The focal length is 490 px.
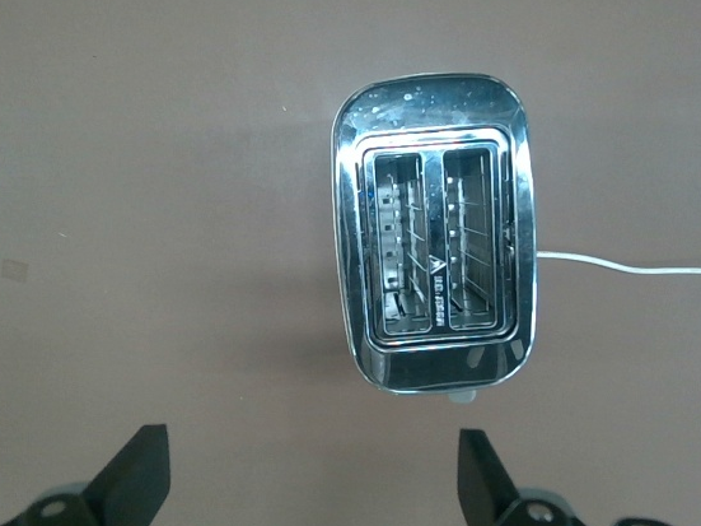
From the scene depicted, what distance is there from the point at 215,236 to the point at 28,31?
0.984ft

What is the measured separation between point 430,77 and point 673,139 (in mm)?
354

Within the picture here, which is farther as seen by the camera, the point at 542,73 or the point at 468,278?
the point at 542,73

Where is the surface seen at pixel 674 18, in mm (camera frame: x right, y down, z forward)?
(354, -267, 531)

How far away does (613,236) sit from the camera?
56.4 centimetres

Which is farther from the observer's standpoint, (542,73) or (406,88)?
(542,73)

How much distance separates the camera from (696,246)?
1.855ft

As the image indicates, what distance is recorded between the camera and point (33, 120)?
1.788 feet

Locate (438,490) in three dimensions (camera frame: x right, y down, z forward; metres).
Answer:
(0.108, 0.281, 0.607)

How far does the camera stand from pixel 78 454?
0.598 m

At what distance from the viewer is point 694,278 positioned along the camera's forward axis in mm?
570

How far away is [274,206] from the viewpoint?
559mm

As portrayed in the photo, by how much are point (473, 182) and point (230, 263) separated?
0.970 ft

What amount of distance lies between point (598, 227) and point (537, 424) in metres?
0.246

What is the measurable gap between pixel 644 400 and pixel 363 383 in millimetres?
341

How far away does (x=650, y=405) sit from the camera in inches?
23.30

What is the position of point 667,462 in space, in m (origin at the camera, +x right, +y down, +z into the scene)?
(0.390, 0.246, 0.602)

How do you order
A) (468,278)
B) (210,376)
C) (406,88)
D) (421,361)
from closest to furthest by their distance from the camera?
1. (406,88)
2. (421,361)
3. (468,278)
4. (210,376)

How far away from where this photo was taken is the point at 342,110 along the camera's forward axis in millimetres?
371

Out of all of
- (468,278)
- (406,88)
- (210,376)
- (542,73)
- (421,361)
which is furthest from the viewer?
(210,376)

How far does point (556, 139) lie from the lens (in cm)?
54.9

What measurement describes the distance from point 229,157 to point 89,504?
1.564 feet
